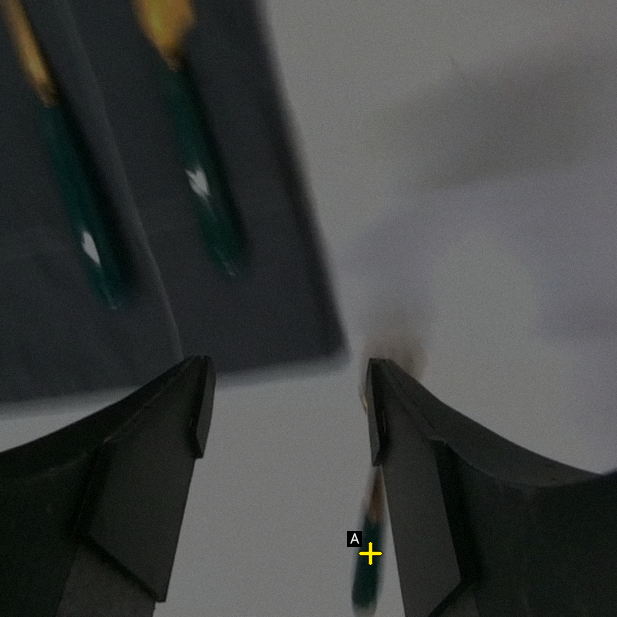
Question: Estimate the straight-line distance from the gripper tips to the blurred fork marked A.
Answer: around 177 mm

